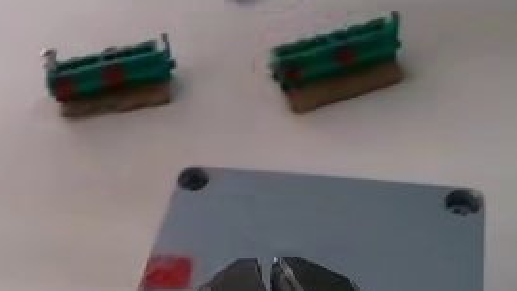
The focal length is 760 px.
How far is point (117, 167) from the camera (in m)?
0.267
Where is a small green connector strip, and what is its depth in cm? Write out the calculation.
Pixel: (353, 48)
Endpoints: (273, 71), (398, 35)
Span in pixels = √((398 - 273)² + (71 - 35)²) = 130 px
Actual span ≈ 4.7 cm
Depth = focal length × actual span / span in pixels = 760 × 4.7 / 130 = 27.5 cm
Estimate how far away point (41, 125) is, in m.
0.286
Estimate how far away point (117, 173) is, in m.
0.265
